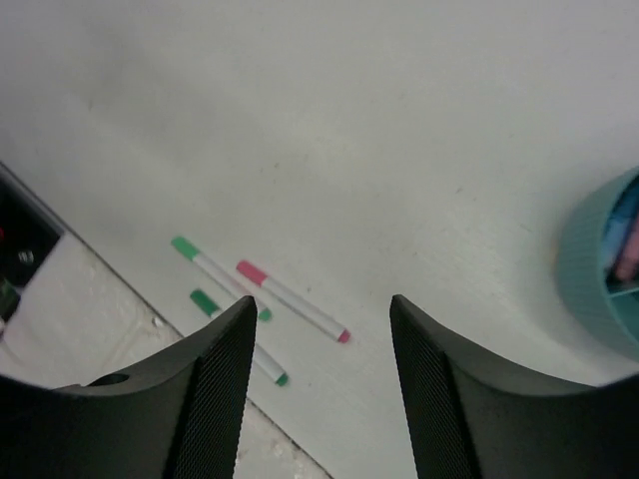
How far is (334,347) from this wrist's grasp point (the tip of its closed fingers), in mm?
214

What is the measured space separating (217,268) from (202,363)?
30.0cm

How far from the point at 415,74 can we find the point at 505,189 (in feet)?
0.432

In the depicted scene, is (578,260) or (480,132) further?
(480,132)

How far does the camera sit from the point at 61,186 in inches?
16.56

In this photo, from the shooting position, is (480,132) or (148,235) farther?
(148,235)

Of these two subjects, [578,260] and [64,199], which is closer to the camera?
[578,260]

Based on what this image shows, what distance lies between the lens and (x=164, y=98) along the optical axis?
405mm

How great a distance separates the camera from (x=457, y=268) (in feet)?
1.104

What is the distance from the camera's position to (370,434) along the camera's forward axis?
33.9 cm

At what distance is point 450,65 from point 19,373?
52.8 centimetres

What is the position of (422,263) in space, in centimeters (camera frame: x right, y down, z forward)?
(8.3, 1.6, 34.3)

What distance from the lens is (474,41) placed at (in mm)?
349

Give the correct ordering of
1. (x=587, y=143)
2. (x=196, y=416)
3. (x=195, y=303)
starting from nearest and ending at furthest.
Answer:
(x=196, y=416) < (x=587, y=143) < (x=195, y=303)

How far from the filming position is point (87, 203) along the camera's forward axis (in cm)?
41.2

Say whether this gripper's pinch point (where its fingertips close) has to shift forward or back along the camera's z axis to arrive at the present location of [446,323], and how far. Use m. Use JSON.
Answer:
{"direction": "forward", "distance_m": 0.185}

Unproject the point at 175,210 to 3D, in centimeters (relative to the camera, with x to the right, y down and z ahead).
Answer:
(-15.2, -3.6, 39.2)

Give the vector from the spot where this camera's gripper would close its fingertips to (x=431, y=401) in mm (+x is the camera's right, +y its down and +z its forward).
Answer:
(27, 20, -55)

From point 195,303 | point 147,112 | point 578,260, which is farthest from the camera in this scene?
point 147,112

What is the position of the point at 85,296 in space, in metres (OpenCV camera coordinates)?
(-0.247, 0.052, 0.397)

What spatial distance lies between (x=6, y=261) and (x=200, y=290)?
0.717ft

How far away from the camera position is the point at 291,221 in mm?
368

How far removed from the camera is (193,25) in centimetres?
40.5

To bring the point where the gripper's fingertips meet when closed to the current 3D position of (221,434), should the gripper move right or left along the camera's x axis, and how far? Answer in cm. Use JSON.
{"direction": "left", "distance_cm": 2.6}

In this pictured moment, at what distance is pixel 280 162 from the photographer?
1.230 ft

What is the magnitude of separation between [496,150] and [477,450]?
12.60 inches

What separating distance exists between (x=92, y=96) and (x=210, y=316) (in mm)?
277
